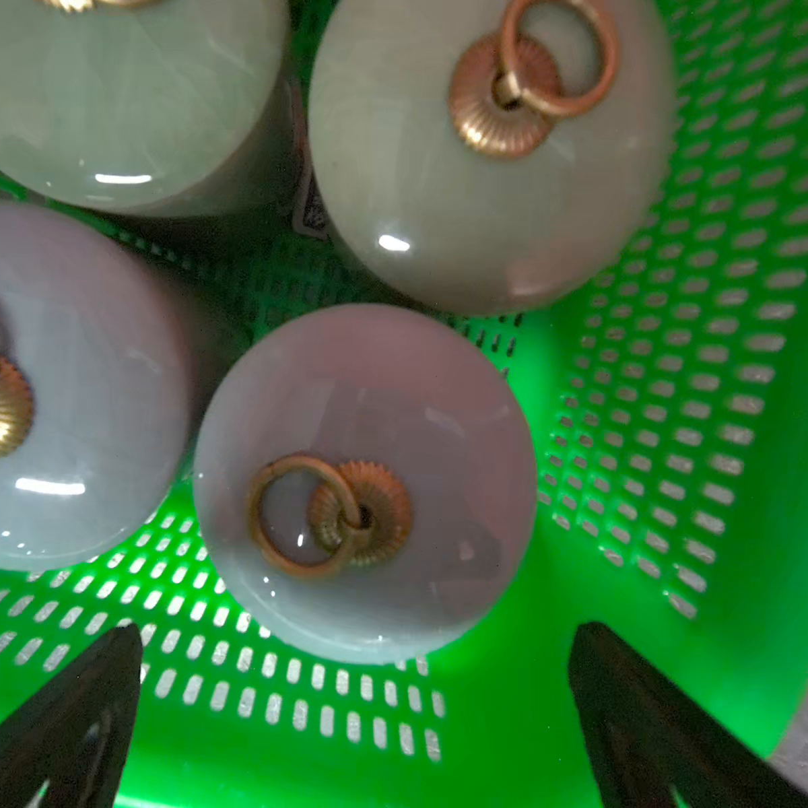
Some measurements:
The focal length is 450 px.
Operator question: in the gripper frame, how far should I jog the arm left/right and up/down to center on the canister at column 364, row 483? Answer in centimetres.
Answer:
Right 0.3 centimeters / up 2.9 centimeters.
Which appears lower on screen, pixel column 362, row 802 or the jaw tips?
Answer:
Pixel column 362, row 802.
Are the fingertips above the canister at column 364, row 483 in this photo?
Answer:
No.
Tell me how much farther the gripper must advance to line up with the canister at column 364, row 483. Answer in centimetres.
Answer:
About 1.7 centimeters.
